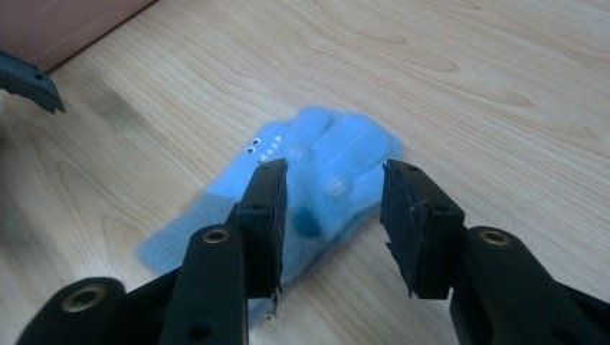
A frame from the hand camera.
Depth check: is the point at (596, 124) in front of the point at (497, 35) from the camera's point of view? (Y/N) -> Y
In this picture, how far from the camera is the point at (135, 143)? Use centimeters. Roughly is fine. -> roughly 21 cm
Of the two, the point at (570, 263) and the point at (517, 49), which one is farther back? -> the point at (517, 49)
depth from camera for the point at (265, 74)
Use centimeters. Roughly is fine. -> roughly 22 cm
From the camera, how far is the point at (430, 137)? Use centimeters. Roughly is fine. -> roughly 19 cm
Calculate the distance from the point at (570, 263) to the point at (596, 124). Use centimeters. Roughly is fine. -> roughly 9 cm
Give me the direct distance from the point at (430, 137) to the point at (265, 74). Use centimeters. Roughly is fine. -> roughly 12 cm
